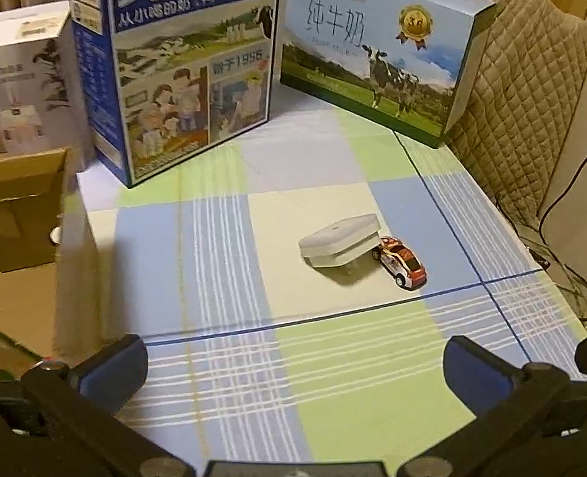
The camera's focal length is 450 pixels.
The estimated depth of the checked tablecloth @ (x=344, y=374) from the camera is 36.4 centimetres.
Of the light blue milk carton @ (x=383, y=44) and the white box @ (x=16, y=82), the one in front from the camera's view is the white box.
In camera coordinates, the dark blue milk carton @ (x=181, y=52) has a depth of 43.8 centimetres.
The straight-line distance between the light blue milk carton @ (x=383, y=44) and the white box @ (x=16, y=82) is 45.6 centimetres.
The orange-and-white toy car @ (x=399, y=261) lies at roughly 43.1 centimetres from the camera.
Comparing the small white case @ (x=338, y=242) with point (x=217, y=152), the nearer to the camera is the small white case @ (x=338, y=242).
